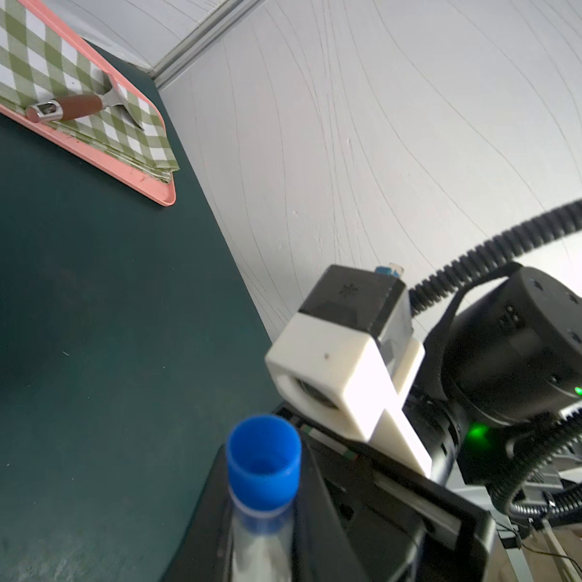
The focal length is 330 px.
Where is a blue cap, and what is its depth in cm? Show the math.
Pixel: (264, 443)
Opposite edges: (227, 463), (299, 463)
Span in the image = 299 − 227 = 72 px
True span ≈ 1.4 cm
Distance = focal length × true span ÷ span in the image = 330 × 1.4 ÷ 72 = 6.4 cm
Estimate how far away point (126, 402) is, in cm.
34.9
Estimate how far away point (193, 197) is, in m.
0.641
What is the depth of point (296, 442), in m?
0.068
